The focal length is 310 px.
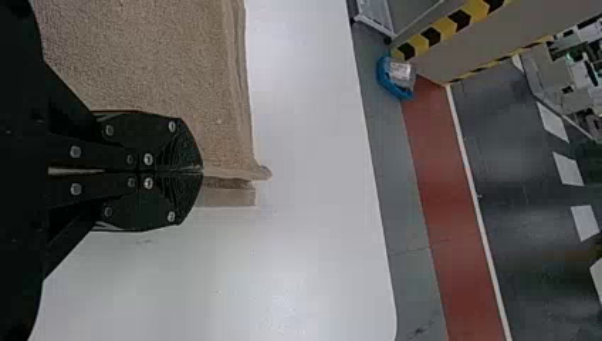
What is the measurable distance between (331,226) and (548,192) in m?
5.418

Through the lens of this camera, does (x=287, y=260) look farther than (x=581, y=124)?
No

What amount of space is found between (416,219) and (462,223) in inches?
25.52

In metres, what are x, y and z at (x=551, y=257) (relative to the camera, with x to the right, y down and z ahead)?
(2.977, 1.074, 3.696)

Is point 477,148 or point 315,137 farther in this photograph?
point 477,148

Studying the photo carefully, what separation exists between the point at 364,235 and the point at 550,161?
20.065 ft

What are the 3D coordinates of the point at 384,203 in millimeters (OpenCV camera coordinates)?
(446, 197, 1755)

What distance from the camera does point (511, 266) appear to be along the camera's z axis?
2789 mm

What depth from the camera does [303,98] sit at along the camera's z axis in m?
0.353

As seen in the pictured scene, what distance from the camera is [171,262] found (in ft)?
0.721

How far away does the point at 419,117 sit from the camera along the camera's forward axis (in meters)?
2.327

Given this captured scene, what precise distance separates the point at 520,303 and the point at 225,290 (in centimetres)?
333.6

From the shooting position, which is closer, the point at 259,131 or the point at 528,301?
the point at 259,131

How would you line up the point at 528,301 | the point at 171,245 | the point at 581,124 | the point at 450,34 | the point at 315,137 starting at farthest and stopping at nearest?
the point at 581,124 → the point at 528,301 → the point at 450,34 → the point at 315,137 → the point at 171,245

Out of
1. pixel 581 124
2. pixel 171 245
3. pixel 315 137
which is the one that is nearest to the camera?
pixel 171 245

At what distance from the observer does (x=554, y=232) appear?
13.399ft

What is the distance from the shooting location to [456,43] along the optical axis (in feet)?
6.863

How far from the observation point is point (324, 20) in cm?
42.0

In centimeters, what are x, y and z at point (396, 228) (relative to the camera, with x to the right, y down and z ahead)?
(52.7, 34.0, 177.9)

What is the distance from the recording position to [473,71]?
8.327ft

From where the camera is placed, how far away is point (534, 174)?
13.625 feet

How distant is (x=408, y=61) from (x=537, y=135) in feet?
12.963

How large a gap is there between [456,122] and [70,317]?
3.055m
